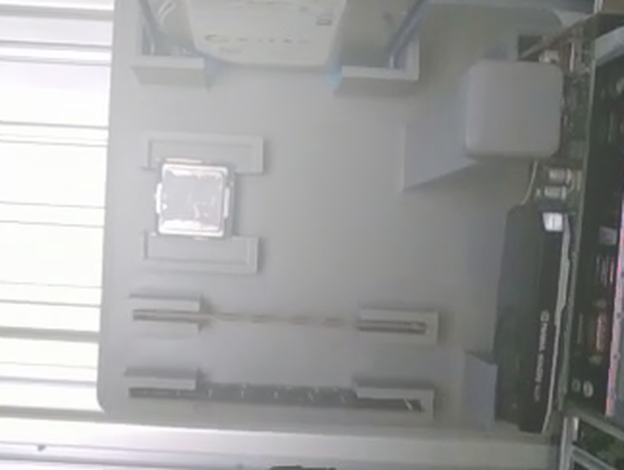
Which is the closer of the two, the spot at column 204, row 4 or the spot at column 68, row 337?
The spot at column 204, row 4
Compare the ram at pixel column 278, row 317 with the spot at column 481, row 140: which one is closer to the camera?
The spot at column 481, row 140
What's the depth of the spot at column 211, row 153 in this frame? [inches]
14.2 inches
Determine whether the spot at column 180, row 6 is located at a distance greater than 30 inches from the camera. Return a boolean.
False
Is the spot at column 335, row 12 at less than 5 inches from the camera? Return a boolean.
False
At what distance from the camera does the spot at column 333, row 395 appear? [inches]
14.5 inches
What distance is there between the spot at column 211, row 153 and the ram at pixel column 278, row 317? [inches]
3.3 inches
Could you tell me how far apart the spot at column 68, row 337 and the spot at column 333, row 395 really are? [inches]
5.2 inches
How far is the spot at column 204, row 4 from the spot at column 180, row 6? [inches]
0.4 inches
